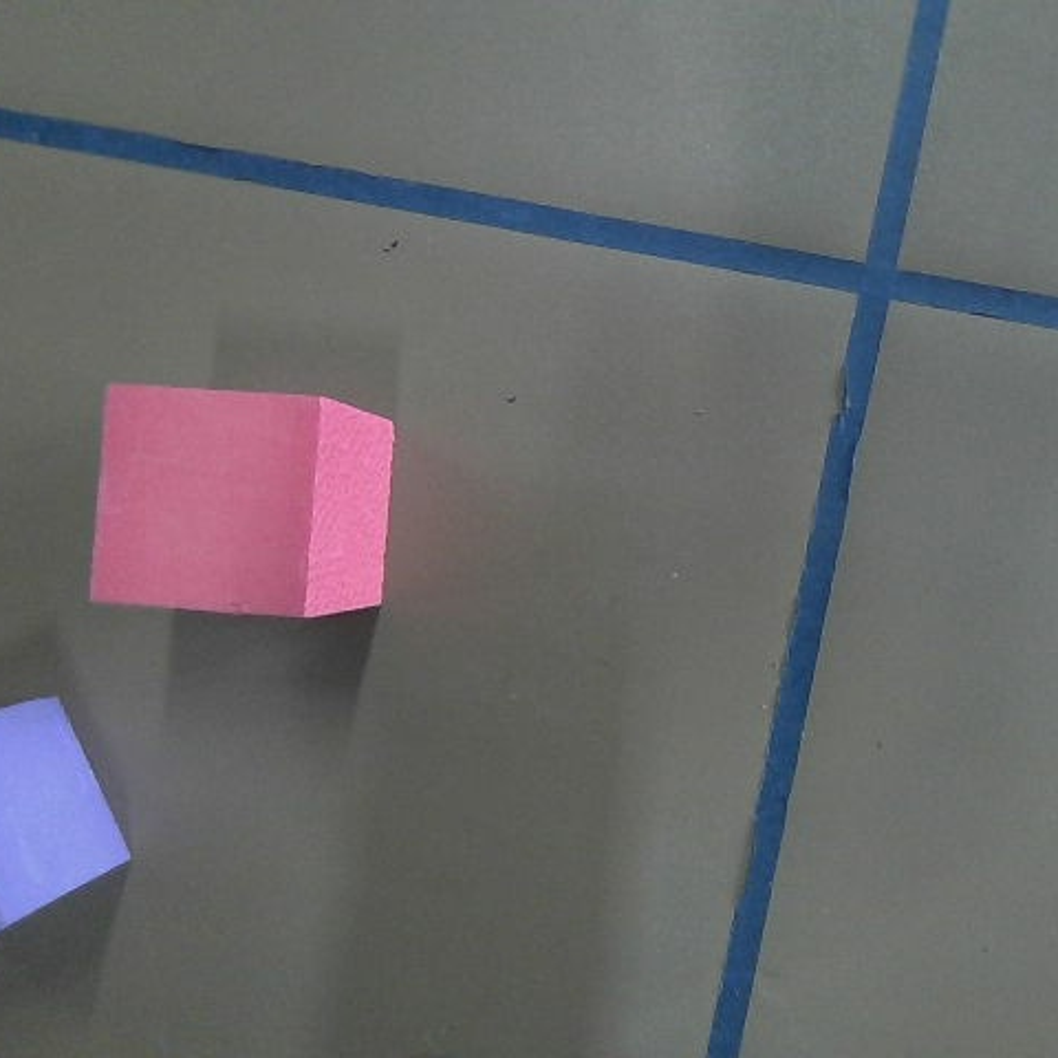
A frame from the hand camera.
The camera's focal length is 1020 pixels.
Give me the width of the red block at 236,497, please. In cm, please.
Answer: ~8.2 centimeters
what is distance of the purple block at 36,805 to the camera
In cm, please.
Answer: ~31.1 centimeters
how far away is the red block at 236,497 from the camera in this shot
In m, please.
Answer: ~0.277 meters
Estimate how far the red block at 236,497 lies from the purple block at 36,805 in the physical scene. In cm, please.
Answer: ~12.6 centimeters
